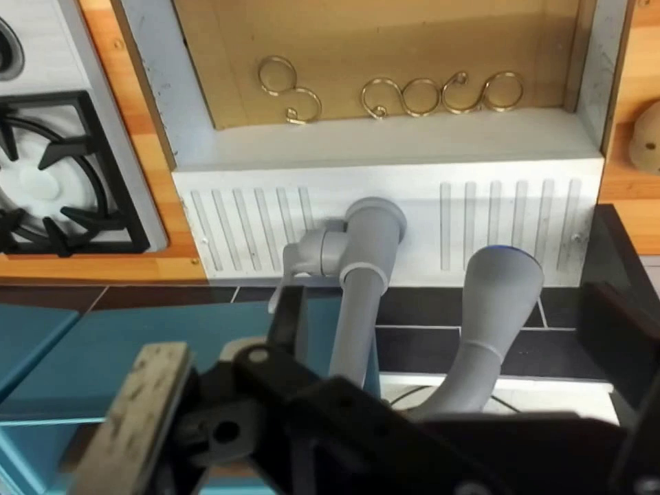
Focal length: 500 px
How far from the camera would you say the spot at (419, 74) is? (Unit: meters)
0.44
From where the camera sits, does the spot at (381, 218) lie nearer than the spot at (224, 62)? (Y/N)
Y
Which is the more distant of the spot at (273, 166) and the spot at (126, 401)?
spot at (273, 166)
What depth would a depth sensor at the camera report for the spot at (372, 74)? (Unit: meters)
0.44
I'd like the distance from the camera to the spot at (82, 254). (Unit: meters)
0.45
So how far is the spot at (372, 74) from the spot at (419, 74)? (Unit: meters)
0.04
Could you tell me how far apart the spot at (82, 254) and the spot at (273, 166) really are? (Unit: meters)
0.19
